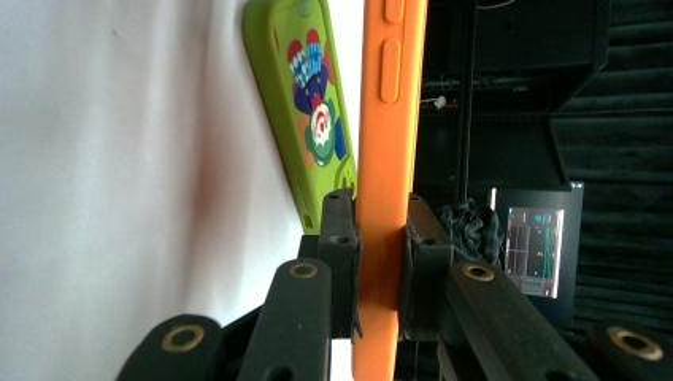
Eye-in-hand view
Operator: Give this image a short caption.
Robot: Gripper holding an orange case
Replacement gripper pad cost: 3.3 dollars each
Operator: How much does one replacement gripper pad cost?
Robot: One replacement gripper pad costs 3.3 dollars.
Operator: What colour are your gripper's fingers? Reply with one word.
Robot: Black
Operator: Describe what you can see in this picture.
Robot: A black gripper is holding an orange case edge-on, with a green case with a colourful design lying on a pale surface behind it and a lit screen off to the right.
Operator: What's the distance to the orange case located at column 384, row 197 from the camera position in cm? Digits only.
Robot: 8.0
